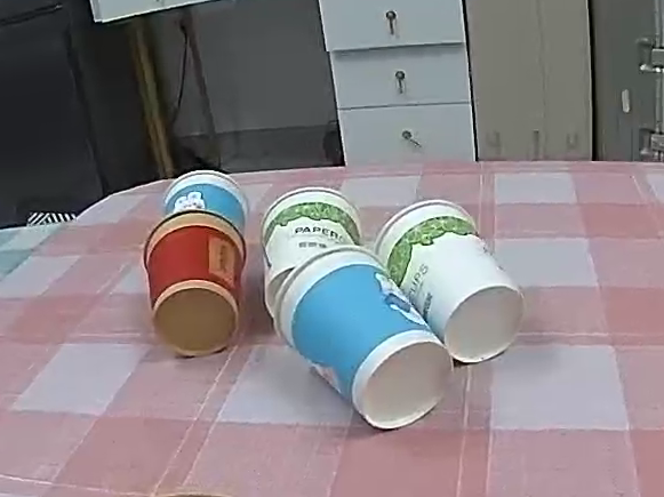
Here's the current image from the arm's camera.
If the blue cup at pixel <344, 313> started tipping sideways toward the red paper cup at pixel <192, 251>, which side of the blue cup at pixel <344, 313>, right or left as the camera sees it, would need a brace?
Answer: left
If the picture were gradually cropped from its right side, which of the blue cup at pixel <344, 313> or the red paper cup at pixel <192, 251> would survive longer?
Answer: the red paper cup
